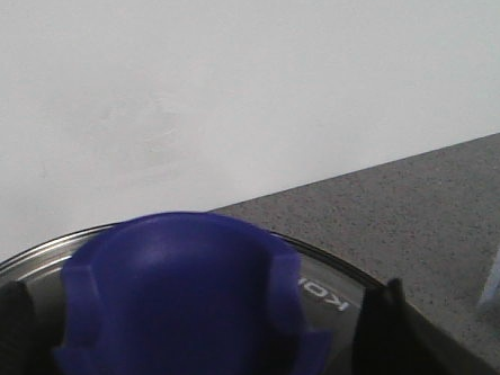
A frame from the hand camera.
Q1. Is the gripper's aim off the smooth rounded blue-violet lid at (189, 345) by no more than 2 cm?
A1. Yes.

